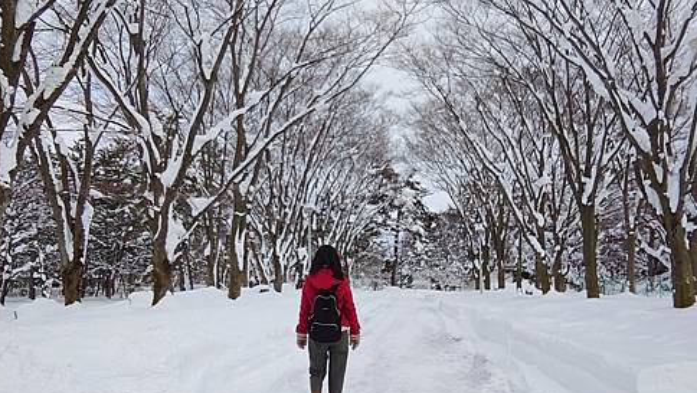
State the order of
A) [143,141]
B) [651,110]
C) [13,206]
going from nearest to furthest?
1. [651,110]
2. [143,141]
3. [13,206]

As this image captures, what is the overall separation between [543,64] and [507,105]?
15.5 ft

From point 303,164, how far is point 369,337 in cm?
1181

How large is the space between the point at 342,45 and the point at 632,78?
24.2ft

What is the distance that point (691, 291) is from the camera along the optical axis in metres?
10.0

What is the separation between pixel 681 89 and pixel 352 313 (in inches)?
494

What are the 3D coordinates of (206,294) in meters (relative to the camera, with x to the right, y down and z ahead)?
(-3.32, 2.29, 14.08)

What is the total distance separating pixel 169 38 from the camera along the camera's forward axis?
50.4 ft

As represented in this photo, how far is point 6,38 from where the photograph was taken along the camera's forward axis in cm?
710

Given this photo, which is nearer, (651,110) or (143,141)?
(651,110)

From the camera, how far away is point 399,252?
179ft

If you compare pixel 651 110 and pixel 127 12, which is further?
pixel 127 12

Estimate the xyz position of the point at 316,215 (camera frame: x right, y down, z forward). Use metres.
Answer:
(-1.55, 0.90, 28.78)

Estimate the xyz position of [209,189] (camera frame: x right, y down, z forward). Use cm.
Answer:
(-485, -25, 2099)

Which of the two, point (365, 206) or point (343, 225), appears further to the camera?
point (365, 206)

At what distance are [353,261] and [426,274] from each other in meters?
9.18

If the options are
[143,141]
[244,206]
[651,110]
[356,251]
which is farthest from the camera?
[356,251]

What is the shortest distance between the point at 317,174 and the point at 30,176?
15.6m

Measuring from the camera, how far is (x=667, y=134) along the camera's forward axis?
11.1 meters

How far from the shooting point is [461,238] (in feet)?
184

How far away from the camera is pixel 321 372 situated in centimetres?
527

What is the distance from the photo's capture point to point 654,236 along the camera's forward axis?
103 feet

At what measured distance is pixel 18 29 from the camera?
7109 millimetres
